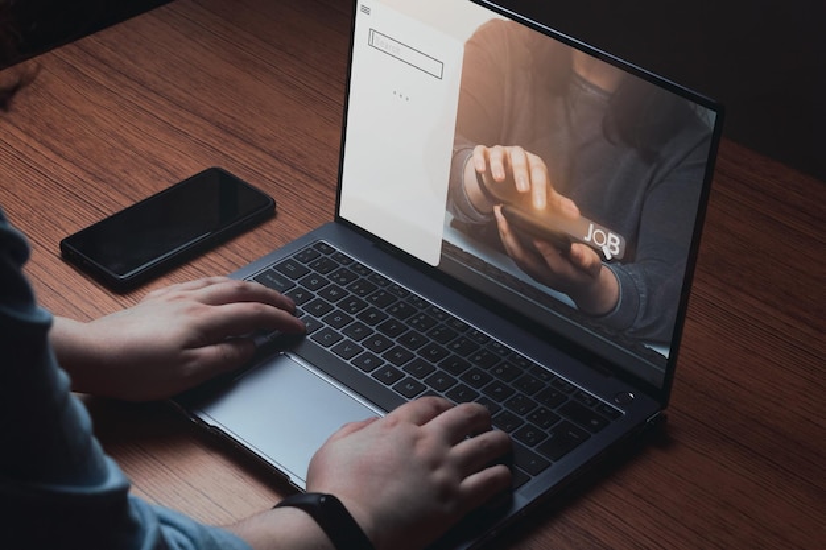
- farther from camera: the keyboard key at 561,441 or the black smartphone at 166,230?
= black smartphone
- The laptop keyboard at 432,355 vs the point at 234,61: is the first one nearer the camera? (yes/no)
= yes
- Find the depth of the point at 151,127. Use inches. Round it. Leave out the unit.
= 54
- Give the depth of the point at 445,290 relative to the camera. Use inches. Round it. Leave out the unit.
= 47
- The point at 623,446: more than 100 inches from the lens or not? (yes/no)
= no
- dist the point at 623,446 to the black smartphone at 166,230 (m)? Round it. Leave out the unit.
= 0.36
